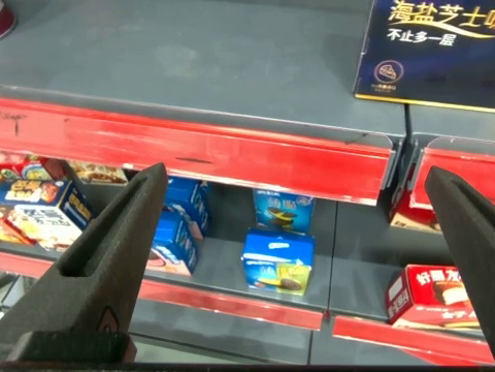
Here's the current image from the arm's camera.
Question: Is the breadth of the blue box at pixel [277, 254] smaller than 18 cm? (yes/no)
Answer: yes

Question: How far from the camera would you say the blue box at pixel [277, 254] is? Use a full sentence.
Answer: From where the picture was taken, the blue box at pixel [277, 254] is about 47.5 cm away.

